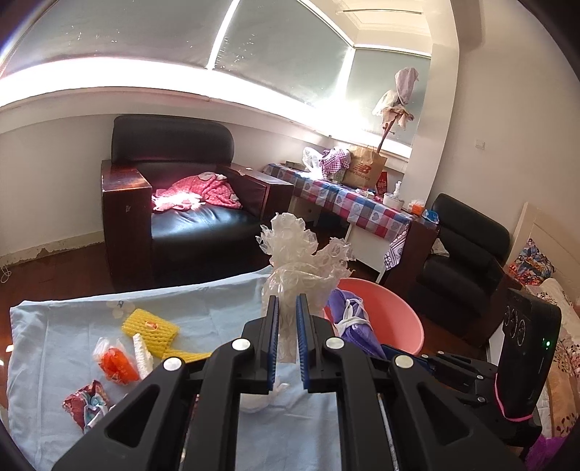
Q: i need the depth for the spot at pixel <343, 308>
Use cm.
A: 20.3 cm.
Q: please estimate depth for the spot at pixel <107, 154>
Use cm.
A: 87.7 cm.
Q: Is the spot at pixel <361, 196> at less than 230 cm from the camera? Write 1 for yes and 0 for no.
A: 1
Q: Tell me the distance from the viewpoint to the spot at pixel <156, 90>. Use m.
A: 0.862 m.
